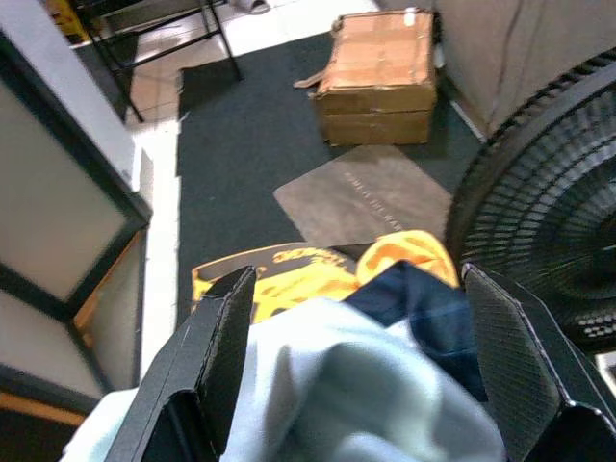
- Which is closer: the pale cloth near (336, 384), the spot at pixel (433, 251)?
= pale cloth near (336, 384)
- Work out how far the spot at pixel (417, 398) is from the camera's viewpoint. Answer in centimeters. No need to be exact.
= 13
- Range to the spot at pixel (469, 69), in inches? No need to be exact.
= 37
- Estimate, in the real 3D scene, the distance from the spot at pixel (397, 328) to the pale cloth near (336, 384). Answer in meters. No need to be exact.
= 0.05
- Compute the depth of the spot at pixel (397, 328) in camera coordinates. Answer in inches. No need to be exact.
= 7
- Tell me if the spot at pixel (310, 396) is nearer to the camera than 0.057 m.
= no
